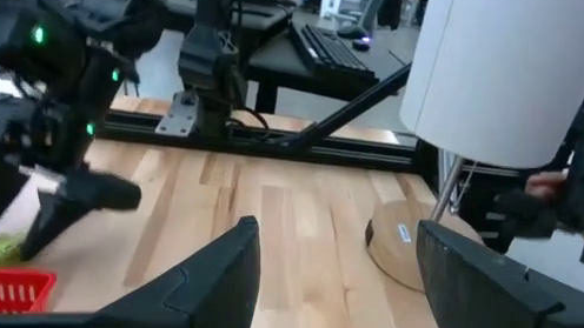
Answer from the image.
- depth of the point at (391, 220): 46.4 centimetres.
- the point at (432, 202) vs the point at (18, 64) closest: The point at (18, 64).
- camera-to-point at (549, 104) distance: 29.5 centimetres.
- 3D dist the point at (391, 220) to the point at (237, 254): 40.7 centimetres.
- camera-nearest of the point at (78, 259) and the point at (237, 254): The point at (237, 254).
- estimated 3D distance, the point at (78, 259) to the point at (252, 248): 35.8 centimetres.
